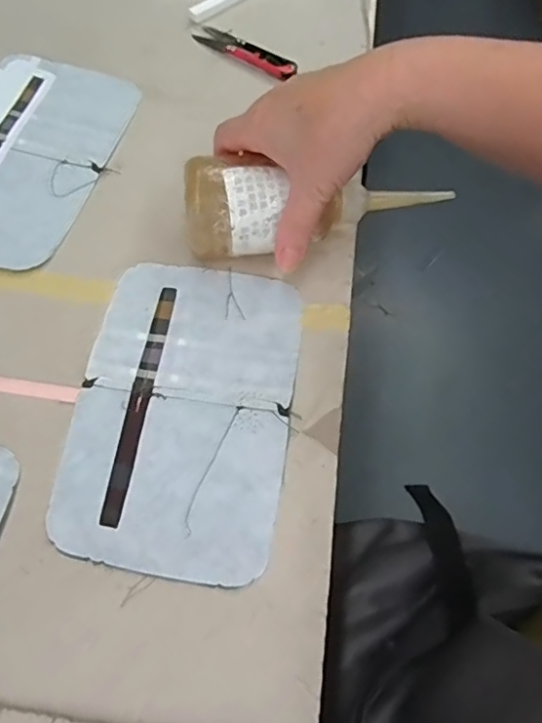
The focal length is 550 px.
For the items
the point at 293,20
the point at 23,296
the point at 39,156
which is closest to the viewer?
the point at 23,296

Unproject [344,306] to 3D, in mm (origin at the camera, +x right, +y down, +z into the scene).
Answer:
(48, -37, 365)

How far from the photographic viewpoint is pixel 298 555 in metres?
0.301

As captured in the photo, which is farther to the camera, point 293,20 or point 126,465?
point 293,20

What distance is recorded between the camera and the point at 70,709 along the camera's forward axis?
0.273 metres

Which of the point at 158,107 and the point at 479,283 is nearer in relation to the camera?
the point at 158,107

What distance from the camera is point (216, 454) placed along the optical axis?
1.072 ft

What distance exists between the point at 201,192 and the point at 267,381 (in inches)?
4.93

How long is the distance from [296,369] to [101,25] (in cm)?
37.6

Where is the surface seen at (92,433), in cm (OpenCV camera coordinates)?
(-11.0, 4.4, 32.9)

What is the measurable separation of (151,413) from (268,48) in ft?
1.125

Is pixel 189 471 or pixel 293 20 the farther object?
pixel 293 20

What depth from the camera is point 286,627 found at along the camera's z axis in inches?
11.25

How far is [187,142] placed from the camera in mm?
424

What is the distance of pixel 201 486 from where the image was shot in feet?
1.048

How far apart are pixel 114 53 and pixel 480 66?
341mm

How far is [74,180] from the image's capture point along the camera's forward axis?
40.9 centimetres

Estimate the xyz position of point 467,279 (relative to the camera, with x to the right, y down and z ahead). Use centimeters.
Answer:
(44.3, -18.7, 126.0)

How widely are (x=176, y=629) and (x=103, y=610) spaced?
0.135 ft

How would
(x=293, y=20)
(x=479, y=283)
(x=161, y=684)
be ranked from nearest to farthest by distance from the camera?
(x=161, y=684) → (x=293, y=20) → (x=479, y=283)

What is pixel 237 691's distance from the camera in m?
0.273

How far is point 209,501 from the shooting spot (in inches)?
12.43

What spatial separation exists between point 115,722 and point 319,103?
1.084 ft
